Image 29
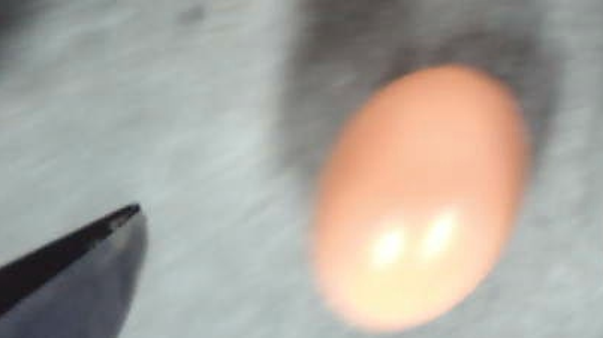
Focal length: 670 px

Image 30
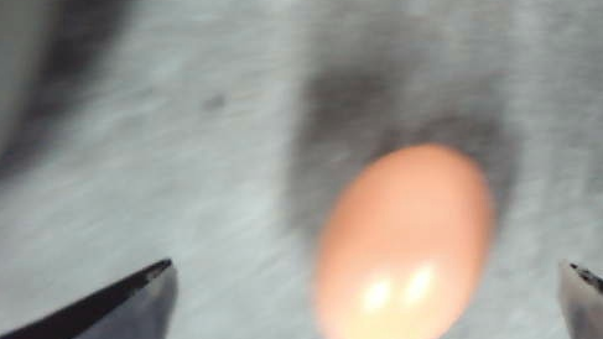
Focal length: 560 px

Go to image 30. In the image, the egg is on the right.
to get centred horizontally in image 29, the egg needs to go left.
